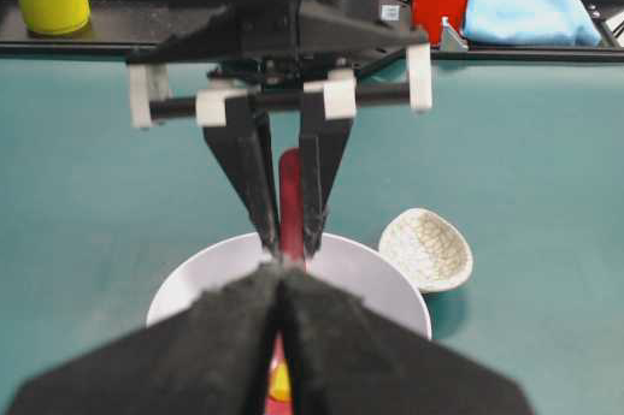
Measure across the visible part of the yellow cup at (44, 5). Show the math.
Actual span ≈ 6.7 cm
Edges: (18, 5), (89, 5)
Span in the image = 89 − 18 = 71 px
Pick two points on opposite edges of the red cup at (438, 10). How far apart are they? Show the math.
Actual span ≈ 5.3 cm
Edges: (411, 10), (465, 10)
Span in the image = 465 − 411 = 54 px
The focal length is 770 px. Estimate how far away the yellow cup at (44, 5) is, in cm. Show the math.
Depth = focal length × actual span ÷ span in the image = 770 × 6.7 ÷ 71 = 72.7 cm
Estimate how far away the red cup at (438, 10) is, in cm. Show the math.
Depth = focal length × actual span ÷ span in the image = 770 × 5.3 ÷ 54 = 75.6 cm
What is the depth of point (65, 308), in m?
0.46
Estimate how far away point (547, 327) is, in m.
0.45
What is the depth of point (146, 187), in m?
0.56
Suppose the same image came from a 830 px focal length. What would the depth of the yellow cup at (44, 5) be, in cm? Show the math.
Depth = focal length × actual span ÷ span in the image = 830 × 6.7 ÷ 71 = 78.3 cm
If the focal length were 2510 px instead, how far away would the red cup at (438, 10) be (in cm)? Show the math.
Depth = focal length × actual span ÷ span in the image = 2510 × 5.3 ÷ 54 = 246.4 cm
